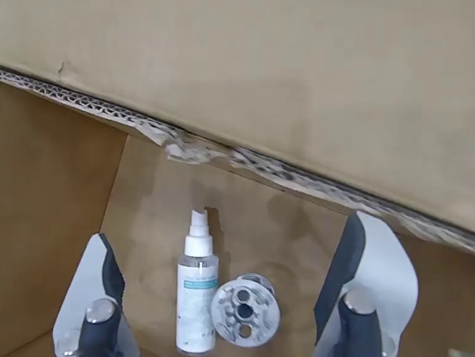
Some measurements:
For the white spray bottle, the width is 3.6 centimeters.
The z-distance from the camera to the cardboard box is 12.1 centimeters.
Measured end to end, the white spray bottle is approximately 13.1 centimeters.
